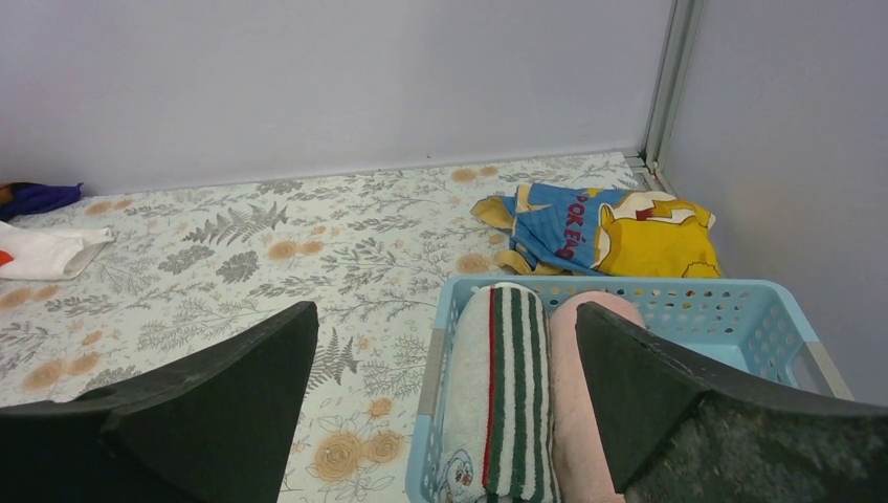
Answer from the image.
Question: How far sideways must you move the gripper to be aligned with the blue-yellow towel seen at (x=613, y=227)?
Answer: right 7.6 inches

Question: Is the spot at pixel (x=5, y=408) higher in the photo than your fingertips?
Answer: no

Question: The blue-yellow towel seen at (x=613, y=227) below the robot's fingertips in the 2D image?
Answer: no

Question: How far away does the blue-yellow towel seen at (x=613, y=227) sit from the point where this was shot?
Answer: 21.0 inches

